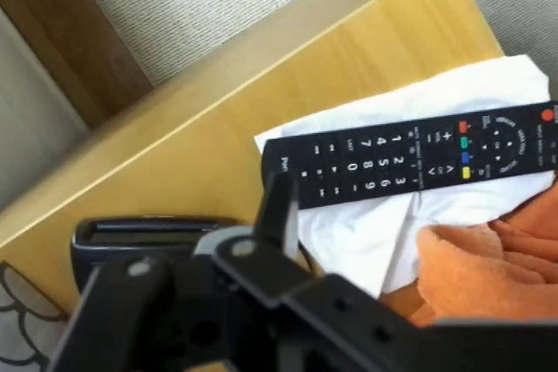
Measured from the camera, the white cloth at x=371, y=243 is fifteen inches away.
